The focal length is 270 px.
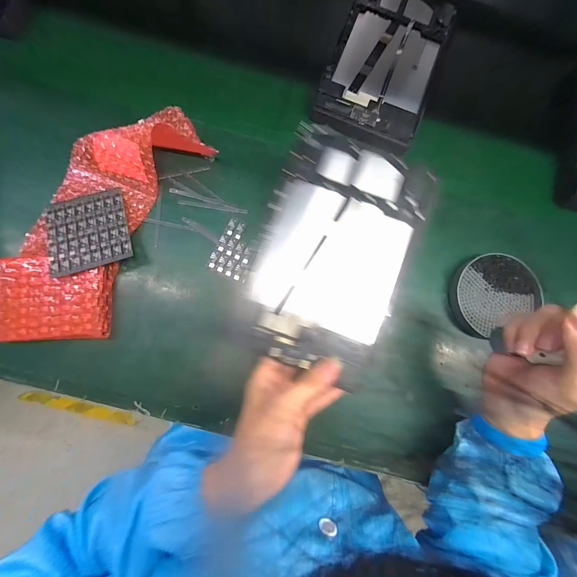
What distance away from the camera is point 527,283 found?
355 millimetres

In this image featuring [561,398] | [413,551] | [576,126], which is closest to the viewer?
[561,398]

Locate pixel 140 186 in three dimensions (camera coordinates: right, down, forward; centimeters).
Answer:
(-19.5, -13.5, 35.3)

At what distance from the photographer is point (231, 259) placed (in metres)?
0.354

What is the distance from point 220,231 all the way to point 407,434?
1.161ft

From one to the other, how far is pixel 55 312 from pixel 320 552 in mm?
388

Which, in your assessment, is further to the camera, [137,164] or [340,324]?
[137,164]

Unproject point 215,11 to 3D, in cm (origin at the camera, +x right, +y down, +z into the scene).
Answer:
(-19.2, -72.8, 70.3)

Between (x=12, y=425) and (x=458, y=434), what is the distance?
1289 millimetres

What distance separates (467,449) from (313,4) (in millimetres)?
1039

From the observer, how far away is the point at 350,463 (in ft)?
1.086

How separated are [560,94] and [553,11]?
791mm

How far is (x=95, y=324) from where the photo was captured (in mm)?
320

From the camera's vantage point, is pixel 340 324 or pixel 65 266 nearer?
pixel 340 324

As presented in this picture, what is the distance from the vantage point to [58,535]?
0.248 metres

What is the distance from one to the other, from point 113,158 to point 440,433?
1.736 feet

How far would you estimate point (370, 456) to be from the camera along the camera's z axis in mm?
332

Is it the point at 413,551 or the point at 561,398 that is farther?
the point at 413,551

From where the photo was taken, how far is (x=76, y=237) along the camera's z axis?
1.086ft

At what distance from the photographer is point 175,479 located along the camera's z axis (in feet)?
0.797

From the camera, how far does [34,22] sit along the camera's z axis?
383mm

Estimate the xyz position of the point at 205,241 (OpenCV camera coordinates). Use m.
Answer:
(-0.110, -0.063, 0.357)

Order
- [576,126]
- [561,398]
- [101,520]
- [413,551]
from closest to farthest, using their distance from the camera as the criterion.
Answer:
1. [561,398]
2. [101,520]
3. [413,551]
4. [576,126]
